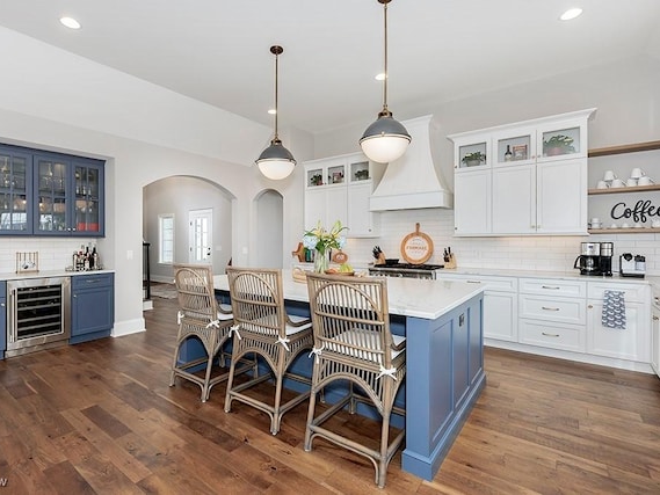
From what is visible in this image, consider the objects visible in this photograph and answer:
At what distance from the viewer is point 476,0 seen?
2.93 metres

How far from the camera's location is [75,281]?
14.3ft

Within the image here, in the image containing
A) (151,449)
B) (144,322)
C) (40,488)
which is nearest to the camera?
(40,488)

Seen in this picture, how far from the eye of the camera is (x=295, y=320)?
2792 mm

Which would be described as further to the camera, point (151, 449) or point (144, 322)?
point (144, 322)

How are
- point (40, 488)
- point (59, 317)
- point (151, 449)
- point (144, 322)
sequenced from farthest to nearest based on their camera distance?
1. point (144, 322)
2. point (59, 317)
3. point (151, 449)
4. point (40, 488)

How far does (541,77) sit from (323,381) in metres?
4.37

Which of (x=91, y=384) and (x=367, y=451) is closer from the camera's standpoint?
(x=367, y=451)

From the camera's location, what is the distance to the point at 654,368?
3368mm

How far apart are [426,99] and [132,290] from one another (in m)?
4.83

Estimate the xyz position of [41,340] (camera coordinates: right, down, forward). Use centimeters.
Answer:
(-335, 107, 409)

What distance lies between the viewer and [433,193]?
15.4 feet

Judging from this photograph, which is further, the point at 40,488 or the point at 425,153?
the point at 425,153

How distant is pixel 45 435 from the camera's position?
2.30 metres

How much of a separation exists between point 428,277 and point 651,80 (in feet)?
9.96

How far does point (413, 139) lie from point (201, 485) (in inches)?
170

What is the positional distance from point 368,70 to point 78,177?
393 centimetres

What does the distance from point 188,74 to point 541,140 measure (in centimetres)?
402

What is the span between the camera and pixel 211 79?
4.25 meters

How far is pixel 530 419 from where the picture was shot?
104 inches

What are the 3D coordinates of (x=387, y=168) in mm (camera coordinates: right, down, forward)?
(801, -1099, 5134)

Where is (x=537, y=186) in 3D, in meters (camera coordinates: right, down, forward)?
(2.28, -0.68, 4.14)

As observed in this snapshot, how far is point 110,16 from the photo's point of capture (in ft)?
9.80
